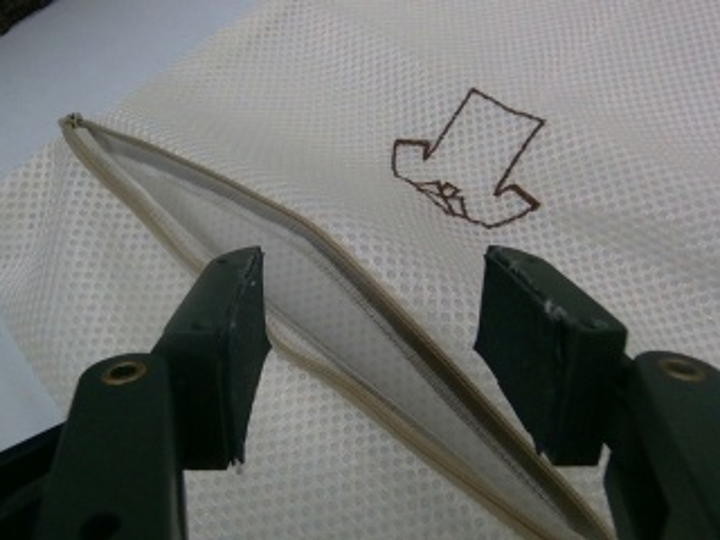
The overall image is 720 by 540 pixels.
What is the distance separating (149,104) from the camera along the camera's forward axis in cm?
20.8

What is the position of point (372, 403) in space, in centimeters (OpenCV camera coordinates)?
(0.4, 4.0, 14.7)

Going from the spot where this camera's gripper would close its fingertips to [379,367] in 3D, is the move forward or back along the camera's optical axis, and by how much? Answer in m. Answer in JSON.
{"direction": "forward", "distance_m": 0.035}

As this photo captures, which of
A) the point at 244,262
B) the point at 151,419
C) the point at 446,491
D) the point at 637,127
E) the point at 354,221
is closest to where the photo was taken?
the point at 151,419

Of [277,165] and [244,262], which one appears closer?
[244,262]

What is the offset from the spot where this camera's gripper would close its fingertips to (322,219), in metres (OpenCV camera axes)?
(-0.017, -0.024, 0.041)

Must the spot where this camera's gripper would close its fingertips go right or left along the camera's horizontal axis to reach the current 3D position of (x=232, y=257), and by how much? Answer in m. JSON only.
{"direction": "left", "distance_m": 0.032}

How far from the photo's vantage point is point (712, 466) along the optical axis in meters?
0.054

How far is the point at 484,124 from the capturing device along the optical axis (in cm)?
20.1

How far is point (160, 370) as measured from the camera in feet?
0.228

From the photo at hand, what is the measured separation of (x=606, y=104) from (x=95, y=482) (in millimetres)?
218

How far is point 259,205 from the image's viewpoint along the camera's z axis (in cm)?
15.7

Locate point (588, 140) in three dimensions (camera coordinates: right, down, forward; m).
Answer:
(0.089, -0.051, 0.193)

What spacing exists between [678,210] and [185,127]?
0.184m

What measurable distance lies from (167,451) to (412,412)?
9.7cm

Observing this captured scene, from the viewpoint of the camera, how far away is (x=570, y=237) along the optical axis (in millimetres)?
175

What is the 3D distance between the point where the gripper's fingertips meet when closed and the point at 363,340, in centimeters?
3.9

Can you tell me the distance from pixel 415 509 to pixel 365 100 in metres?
0.160

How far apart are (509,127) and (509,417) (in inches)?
4.80

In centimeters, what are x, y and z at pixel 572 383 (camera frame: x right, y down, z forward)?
(3.3, 1.8, 7.6)

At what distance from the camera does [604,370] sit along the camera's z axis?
7.5 centimetres

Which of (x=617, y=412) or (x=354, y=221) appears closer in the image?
(x=617, y=412)

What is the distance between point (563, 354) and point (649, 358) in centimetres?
1.1

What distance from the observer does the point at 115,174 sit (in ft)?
0.574

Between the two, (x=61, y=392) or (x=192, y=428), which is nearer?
(x=192, y=428)

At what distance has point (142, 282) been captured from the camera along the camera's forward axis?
0.164m

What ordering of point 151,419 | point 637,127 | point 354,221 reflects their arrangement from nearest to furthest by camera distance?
1. point 151,419
2. point 354,221
3. point 637,127
